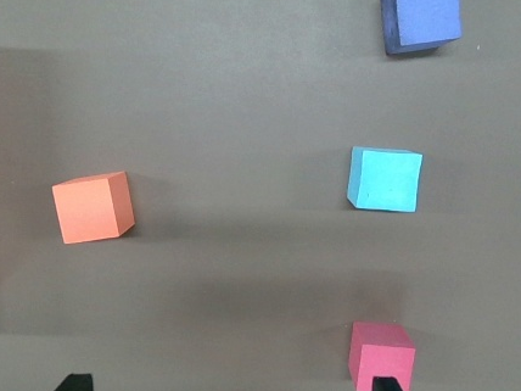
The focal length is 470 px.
Q1. If the hand keeps moving straight where it points, how far until the fingertips are level with the blue block at [421, 9]?
[A] 5.7 in
[B] 11.7 in
A1. [B] 11.7 in

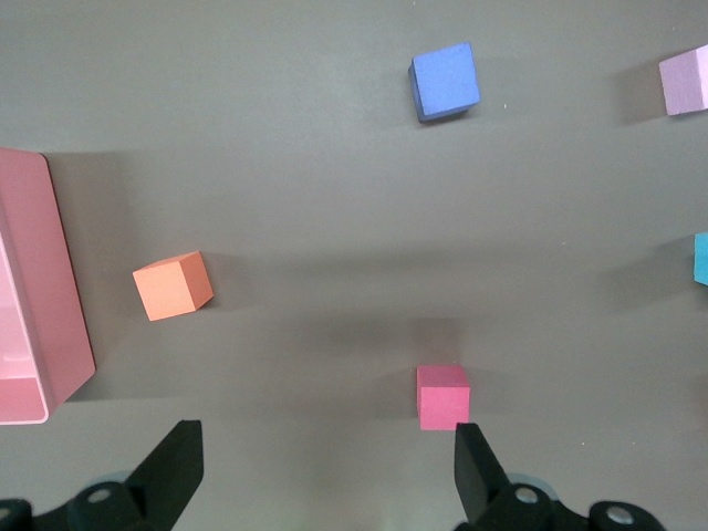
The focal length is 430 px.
Q2. If the hand keeps moving straight where it points, how far until the fingertips are level with the block at [444, 74]?
[A] 17.3 in
[B] 11.3 in
[C] 7.3 in
A2. [B] 11.3 in

